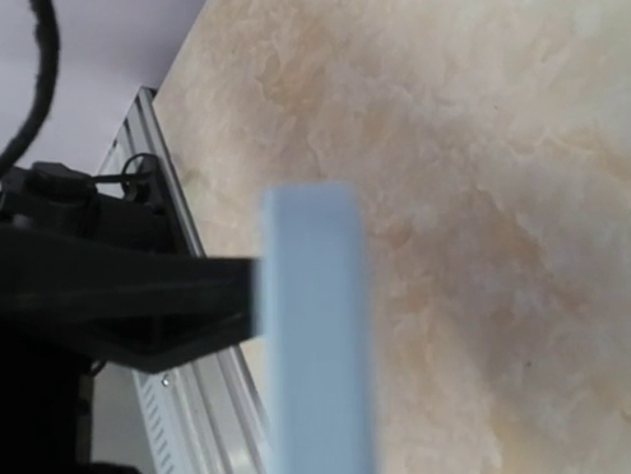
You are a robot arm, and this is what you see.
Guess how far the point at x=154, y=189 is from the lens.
57.0 cm
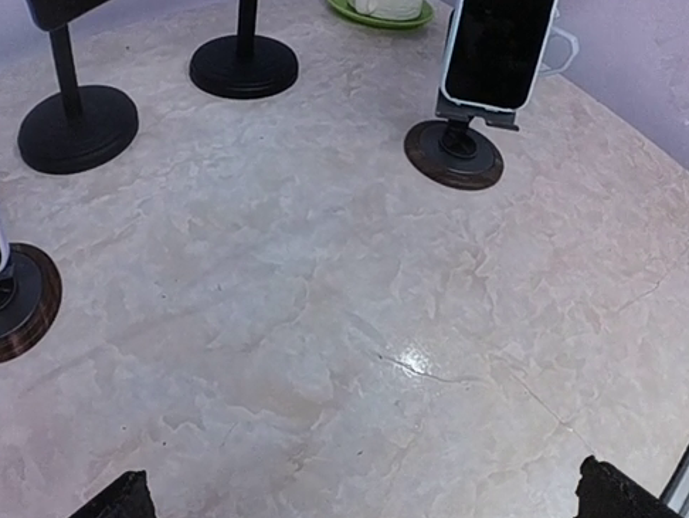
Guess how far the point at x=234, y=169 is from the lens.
39.2 cm
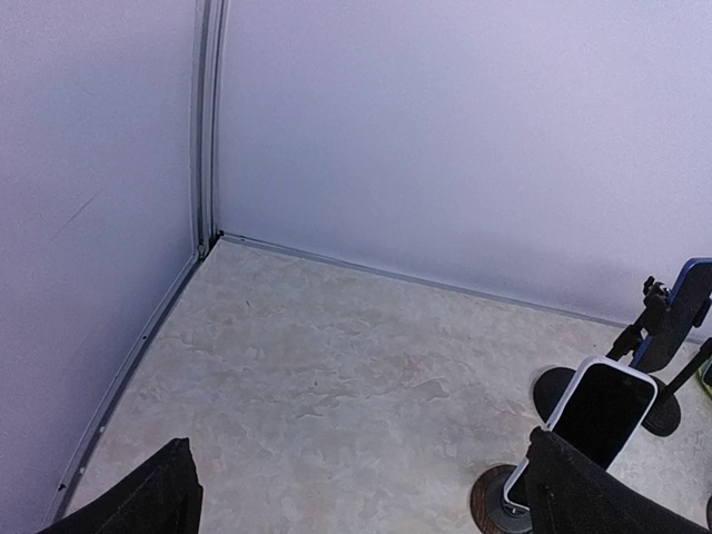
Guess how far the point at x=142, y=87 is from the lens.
33.8 cm
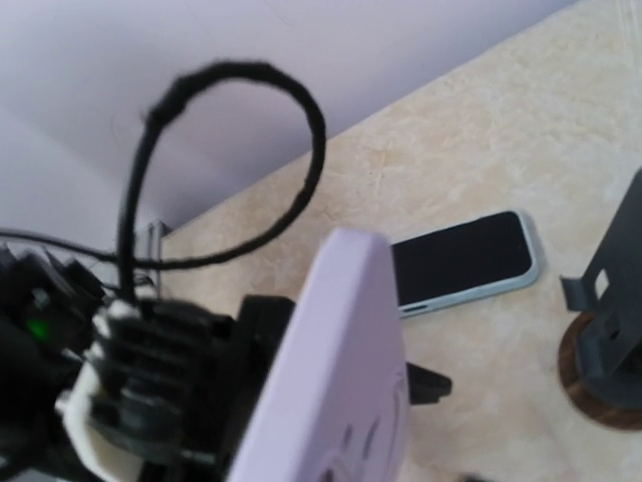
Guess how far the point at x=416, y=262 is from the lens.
41.6 cm
